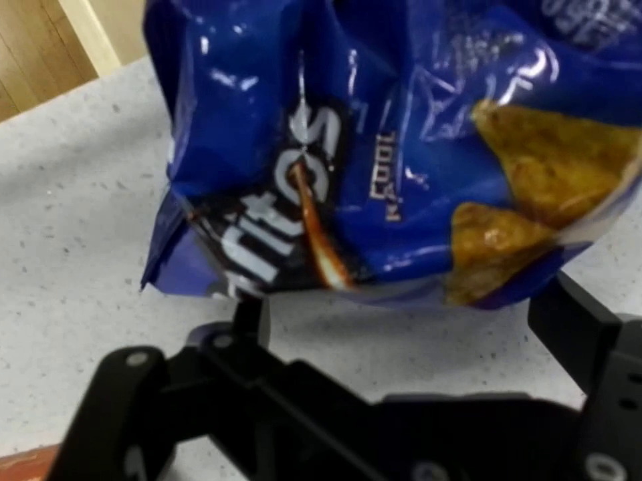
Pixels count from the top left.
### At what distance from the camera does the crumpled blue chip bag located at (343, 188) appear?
From the lens, the crumpled blue chip bag located at (343, 188) is about 100 mm away.

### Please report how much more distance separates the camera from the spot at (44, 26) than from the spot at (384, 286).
Relative to the spot at (384, 286), the spot at (44, 26) is further back by 848 mm.

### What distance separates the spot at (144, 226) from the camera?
The estimated depth of the spot at (144, 226) from the camera is 173 mm.

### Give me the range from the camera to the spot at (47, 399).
The picture puts the spot at (47, 399) at a depth of 211 mm.

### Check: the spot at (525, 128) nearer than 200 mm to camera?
Yep.

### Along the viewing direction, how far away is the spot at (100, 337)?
From the viewpoint of this photo, the spot at (100, 337) is 195 mm away.

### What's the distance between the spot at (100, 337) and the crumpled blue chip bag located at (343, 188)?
The estimated distance from the crumpled blue chip bag located at (343, 188) to the spot at (100, 337) is 142 mm.

